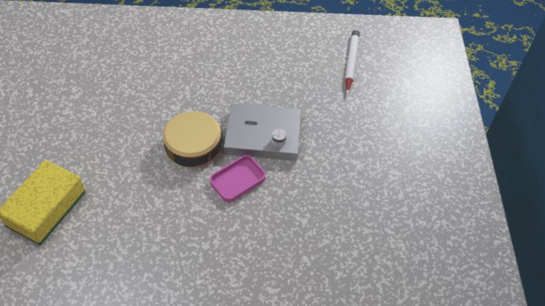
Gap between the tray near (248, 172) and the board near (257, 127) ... 5 millimeters
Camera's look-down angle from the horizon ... 54 degrees
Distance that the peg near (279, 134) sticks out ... 17 millimeters
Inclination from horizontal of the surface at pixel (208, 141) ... 1 degree
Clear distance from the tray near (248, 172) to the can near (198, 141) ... 23 millimeters
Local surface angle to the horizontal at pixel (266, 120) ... 0 degrees
